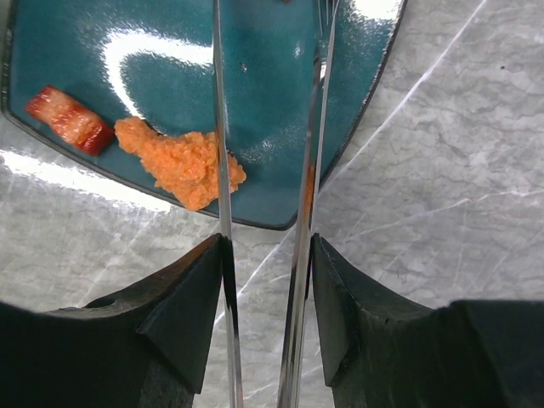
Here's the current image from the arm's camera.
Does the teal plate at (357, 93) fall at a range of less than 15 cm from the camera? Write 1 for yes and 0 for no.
0
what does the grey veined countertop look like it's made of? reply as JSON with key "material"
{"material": "marble or marble-look stone"}
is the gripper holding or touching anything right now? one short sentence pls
Yes, the black fingers are on either side of a pair of shiny metal tongs.
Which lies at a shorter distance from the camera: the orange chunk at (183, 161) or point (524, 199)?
orange chunk at (183, 161)
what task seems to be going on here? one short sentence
It looks like tongs are being used to pick up or place food pieces on a teal plate.
